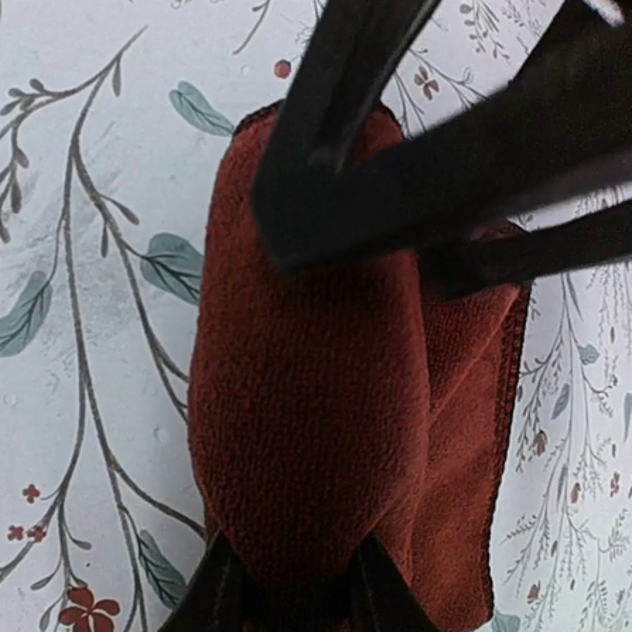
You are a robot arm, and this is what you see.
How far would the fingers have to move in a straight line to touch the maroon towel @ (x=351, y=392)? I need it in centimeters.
4.1

